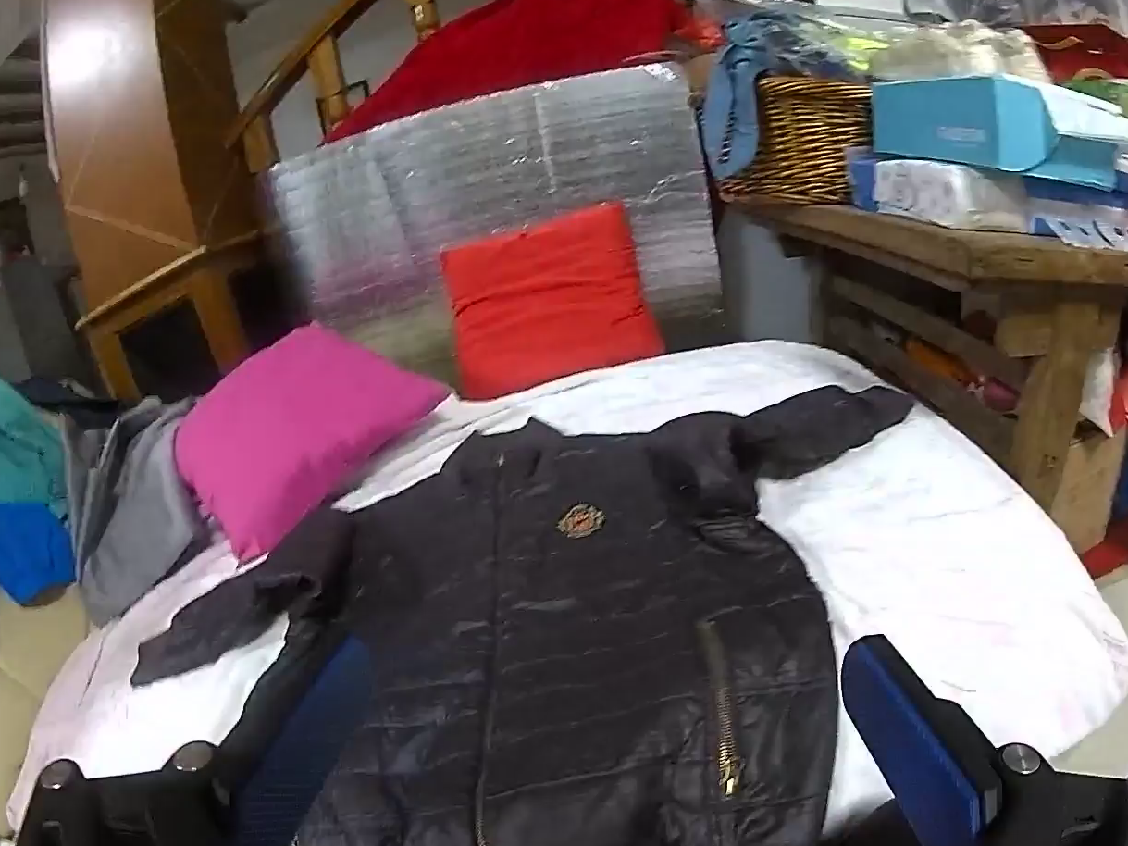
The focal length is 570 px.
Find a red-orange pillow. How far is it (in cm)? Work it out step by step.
Pixel: (547, 302)
Opposite edges: (453, 325), (639, 276)
Span in the image = √((639 - 453)² + (325 - 276)²) = 192 px
True span ≈ 40.3 cm
Distance = focal length · true span / span in the image = 570 · 40.3 / 192 = 119.6 cm
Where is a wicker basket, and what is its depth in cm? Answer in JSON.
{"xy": [810, 118], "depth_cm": 69.1}
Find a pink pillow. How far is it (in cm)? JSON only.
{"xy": [279, 436], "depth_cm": 71.0}
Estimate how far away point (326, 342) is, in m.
0.864
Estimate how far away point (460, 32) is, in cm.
94.8
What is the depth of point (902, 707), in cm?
8.2
